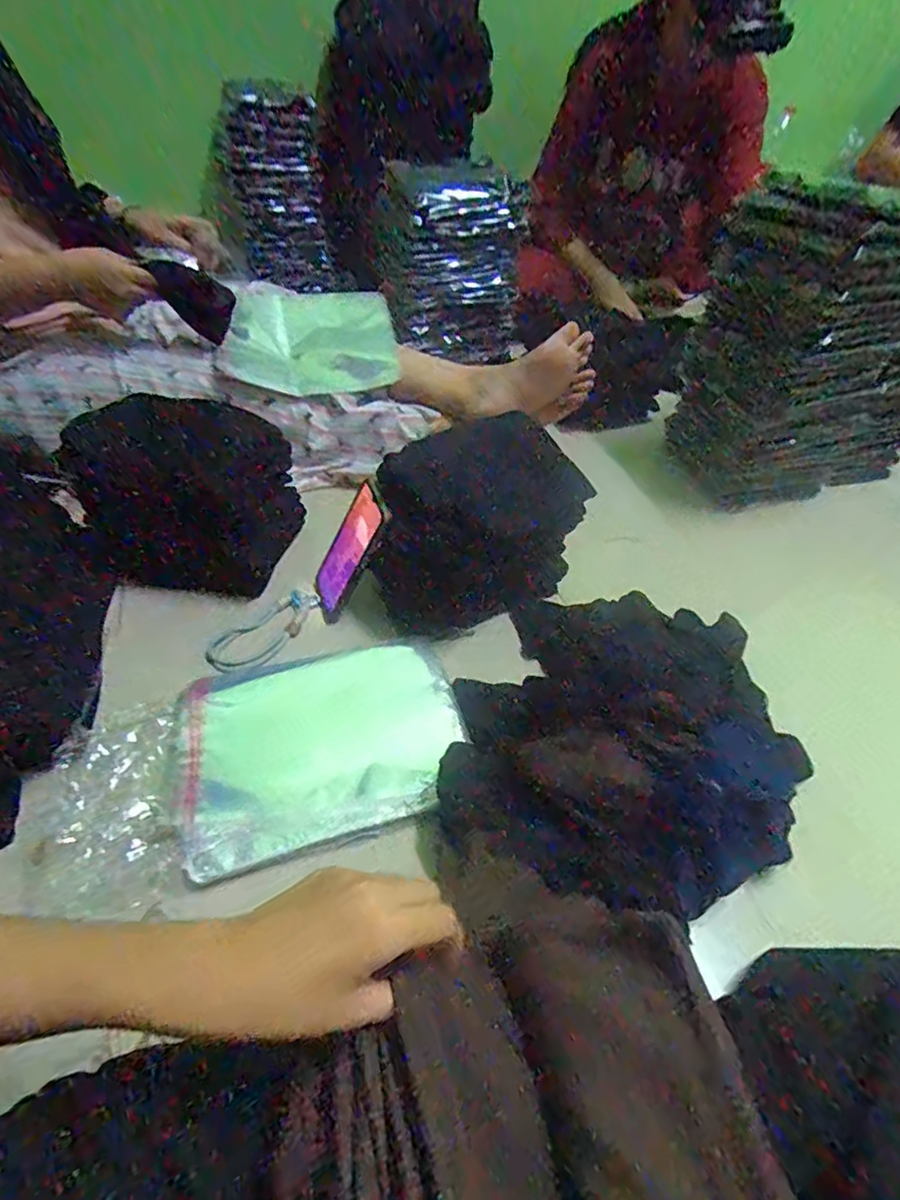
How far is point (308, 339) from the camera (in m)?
0.86
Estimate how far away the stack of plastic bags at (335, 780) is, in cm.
59.0
